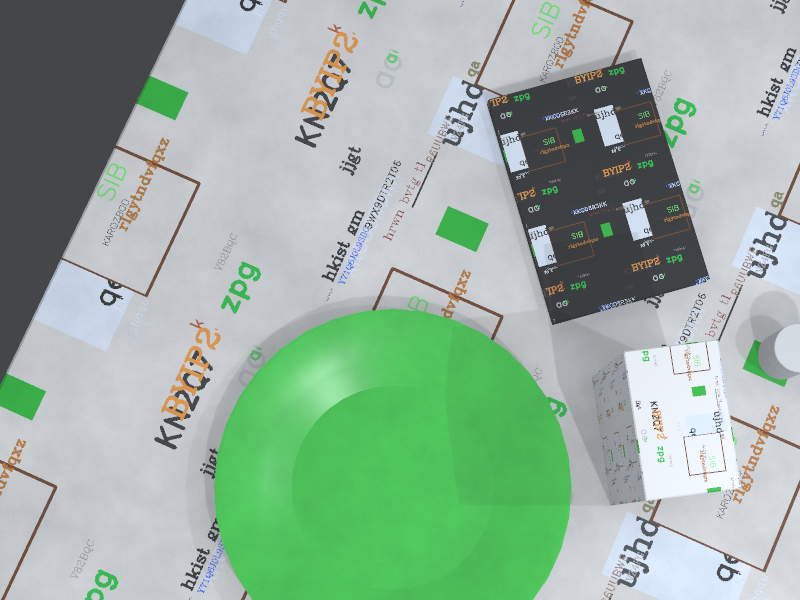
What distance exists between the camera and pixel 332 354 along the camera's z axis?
1188mm

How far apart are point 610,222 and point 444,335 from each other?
0.486 feet

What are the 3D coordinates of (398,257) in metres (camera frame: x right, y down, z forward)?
(-0.001, -0.031, 1.214)

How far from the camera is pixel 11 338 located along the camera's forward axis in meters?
2.105

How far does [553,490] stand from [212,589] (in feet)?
0.836

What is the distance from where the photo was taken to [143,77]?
2153mm

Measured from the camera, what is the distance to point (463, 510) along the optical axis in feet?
3.883

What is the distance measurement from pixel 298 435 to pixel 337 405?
0.036m

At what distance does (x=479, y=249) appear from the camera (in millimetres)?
1214

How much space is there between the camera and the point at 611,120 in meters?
1.212

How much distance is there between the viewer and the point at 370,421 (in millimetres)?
1193

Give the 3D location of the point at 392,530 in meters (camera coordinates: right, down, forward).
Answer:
(-0.005, 0.166, 1.182)

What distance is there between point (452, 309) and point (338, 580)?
213mm

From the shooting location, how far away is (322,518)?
118.3 cm
